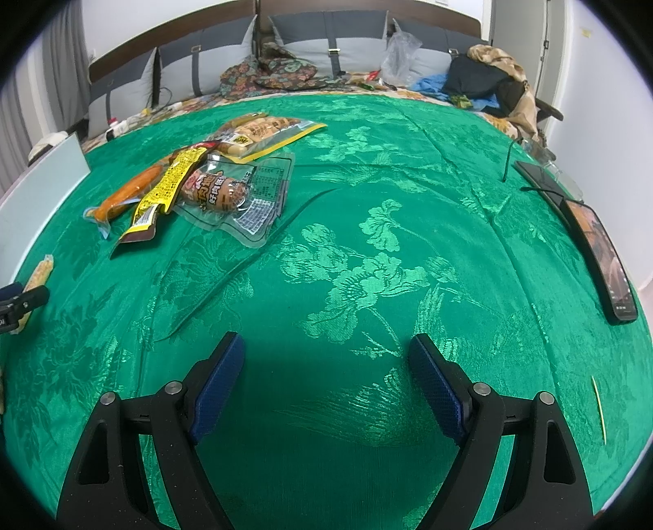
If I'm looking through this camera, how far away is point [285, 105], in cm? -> 39.5 centimeters
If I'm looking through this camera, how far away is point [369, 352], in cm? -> 11.7 centimeters
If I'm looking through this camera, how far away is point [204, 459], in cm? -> 8.2 centimeters
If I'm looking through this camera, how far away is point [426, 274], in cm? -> 14.5 centimeters
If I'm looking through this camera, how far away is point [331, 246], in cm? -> 16.0 centimeters
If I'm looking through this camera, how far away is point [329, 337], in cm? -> 12.2 centimeters
